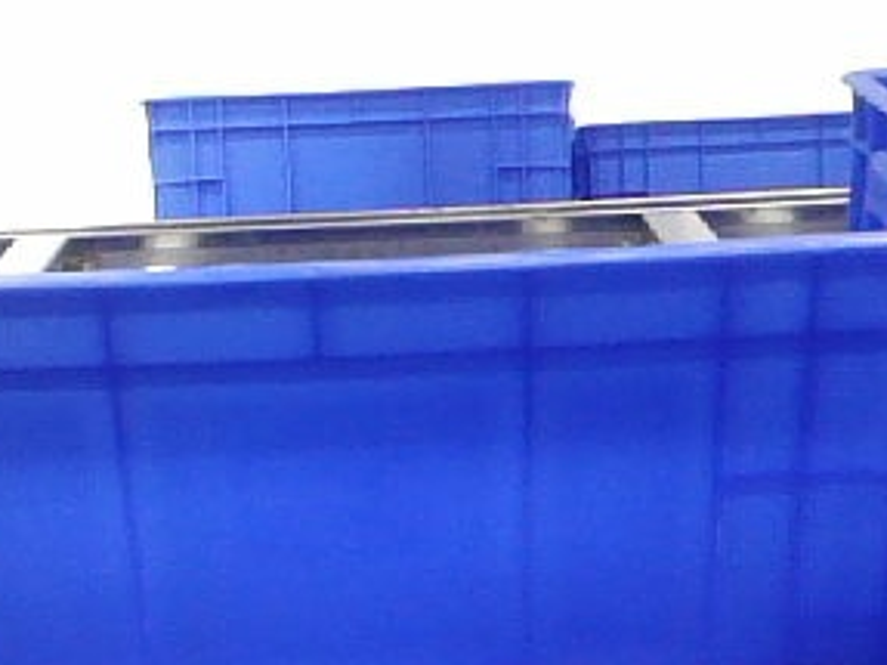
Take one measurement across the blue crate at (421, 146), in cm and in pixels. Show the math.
Actual size ≈ 42.4 cm
Edge pixels: (152, 159), (569, 140)
Apparent size = √((569 − 152)² + (159 − 140)²) = 417 px
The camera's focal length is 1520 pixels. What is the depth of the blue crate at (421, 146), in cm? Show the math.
Depth = focal length × actual size ÷ apparent size = 1520 × 42.4 ÷ 417 = 154.6 cm
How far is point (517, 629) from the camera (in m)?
0.548
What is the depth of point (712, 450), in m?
0.522
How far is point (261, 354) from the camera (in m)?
0.508
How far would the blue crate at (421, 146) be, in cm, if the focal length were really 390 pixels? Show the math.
Depth = focal length × actual size ÷ apparent size = 390 × 42.4 ÷ 417 = 39.7 cm
